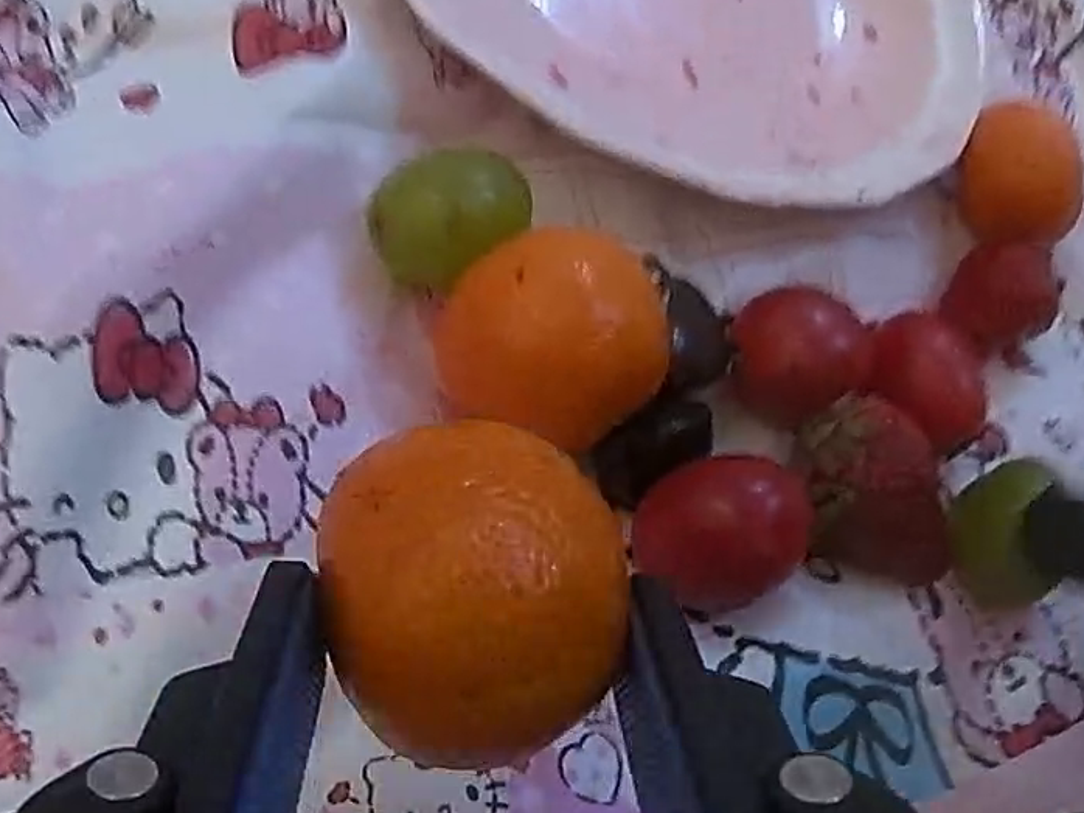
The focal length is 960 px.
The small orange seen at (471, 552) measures 35 millimetres across.
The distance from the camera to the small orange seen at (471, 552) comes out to 99 millimetres.
